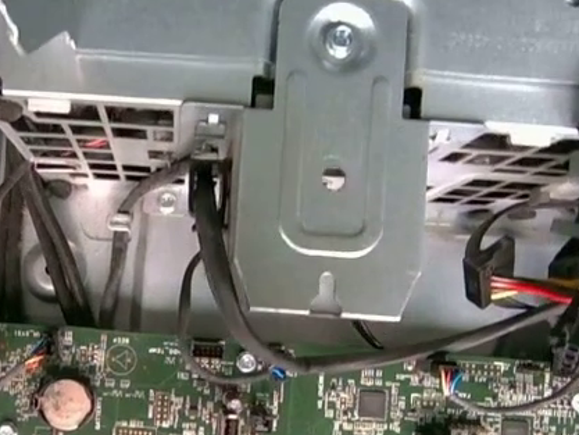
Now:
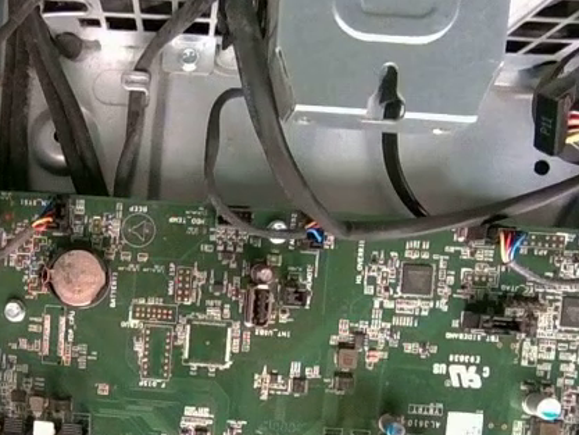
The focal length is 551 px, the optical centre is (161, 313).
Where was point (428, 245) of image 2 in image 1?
[381, 373]
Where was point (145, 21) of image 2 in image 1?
[127, 176]
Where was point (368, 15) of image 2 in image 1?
[309, 235]
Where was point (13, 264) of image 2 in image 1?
[6, 389]
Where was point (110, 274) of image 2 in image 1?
[95, 400]
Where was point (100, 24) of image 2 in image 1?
[88, 176]
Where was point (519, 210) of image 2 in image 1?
[459, 347]
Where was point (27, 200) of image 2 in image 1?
[20, 331]
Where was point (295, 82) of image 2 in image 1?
[249, 290]
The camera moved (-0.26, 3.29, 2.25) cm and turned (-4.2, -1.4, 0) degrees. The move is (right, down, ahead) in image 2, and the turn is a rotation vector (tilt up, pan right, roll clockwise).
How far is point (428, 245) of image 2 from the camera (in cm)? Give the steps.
Same point in image 1: (381, 373)
Lens distortion: small
With the camera's turn undone = (381, 373) rotated by (4.2, 1.4, 0) degrees = (396, 333)
Shift in y = 333 - 245 = 88 px
Pixels from centre = 333 - 313 = 20 px
Depth = (focal length · move down - pixels from centre · move ahead) / shift = (551 · 3.29 - 20 · 2.25) / 88 = (1812.79 - 45) / 88 = 1767.79 / 88 = 20.1 cm
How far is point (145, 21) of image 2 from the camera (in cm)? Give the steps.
Same point in image 1: (127, 176)
Lens distortion: small
With the camera's turn undone = (127, 176) rotated by (4.2, 1.4, 0) degrees = (140, 132)
Shift in y = 132 - 21 = 111 px
Pixels from centre = 132 - 313 = -181 px
Depth = (focal length · move down - pixels from centre · move ahead) / shift = (551 · 3.29 - (-181) · 2.25) / 111 = (1812.79 - (-407.25)) / 111 = 2220.04 / 111 = 20.0 cm
